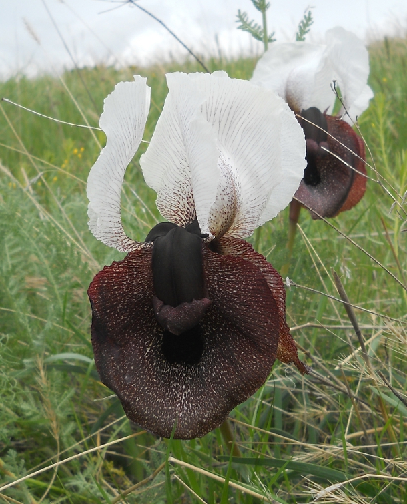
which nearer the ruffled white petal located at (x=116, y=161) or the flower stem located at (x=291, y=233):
the ruffled white petal
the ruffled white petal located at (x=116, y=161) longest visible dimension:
6.4 centimeters
